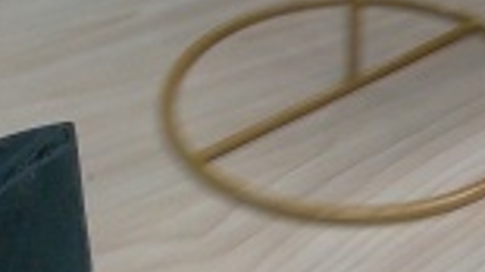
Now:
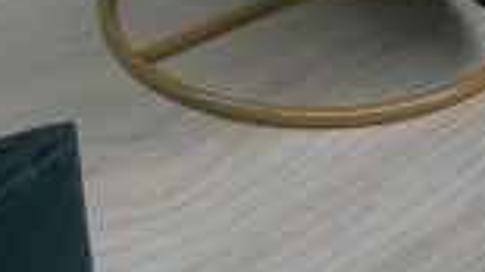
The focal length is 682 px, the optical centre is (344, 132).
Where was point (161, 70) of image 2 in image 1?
[215, 169]
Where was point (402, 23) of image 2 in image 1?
[425, 124]
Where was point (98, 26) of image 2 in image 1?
[159, 125]
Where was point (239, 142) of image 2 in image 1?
[282, 239]
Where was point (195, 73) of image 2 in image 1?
[245, 172]
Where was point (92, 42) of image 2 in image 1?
[152, 141]
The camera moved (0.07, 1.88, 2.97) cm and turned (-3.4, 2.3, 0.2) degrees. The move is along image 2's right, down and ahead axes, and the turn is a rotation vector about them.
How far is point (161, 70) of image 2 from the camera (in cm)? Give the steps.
Same point in image 1: (215, 169)
Lens distortion: small
Without the rotation = (215, 169) rotated by (3.4, -2.3, -0.2) degrees = (187, 129)
Parallax in y = 129 − 70 = 59 px
Pixels from centre = 129 − 132 = -3 px
Depth = (focal length × move down − pixels from centre × move ahead) ÷ parallax = (682 × 1.88 − (-3) × 2.97) ÷ 59 = (1282.16 − (-8.91)) ÷ 59 = 1291.07 ÷ 59 = 21.9 cm
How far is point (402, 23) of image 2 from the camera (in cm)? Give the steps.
Same point in image 1: (425, 124)
Lens distortion: small
Without the rotation = (425, 124) rotated by (3.4, -2.3, -0.2) degrees = (397, 83)
Parallax in y = 83 − 23 = 60 px
Pixels from centre = 83 − 132 = -49 px
Depth = (focal length × move down − pixels from centre × move ahead) ÷ parallax = (682 × 1.88 − (-49) × 2.97) ÷ 60 = (1282.16 − (-145.53)) ÷ 60 = 1427.69 ÷ 60 = 23.8 cm
